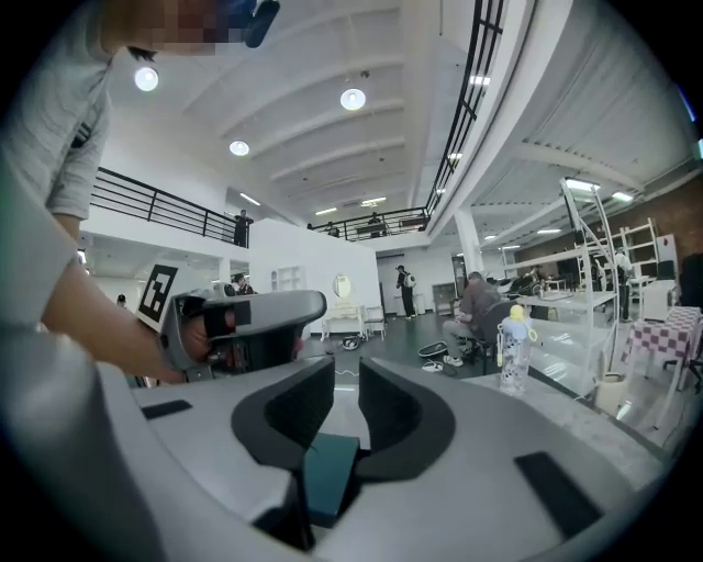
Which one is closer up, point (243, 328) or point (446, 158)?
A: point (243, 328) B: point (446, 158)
A

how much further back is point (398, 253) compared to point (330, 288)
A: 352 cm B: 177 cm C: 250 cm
B

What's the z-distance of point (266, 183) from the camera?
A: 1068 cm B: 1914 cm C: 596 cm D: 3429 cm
C

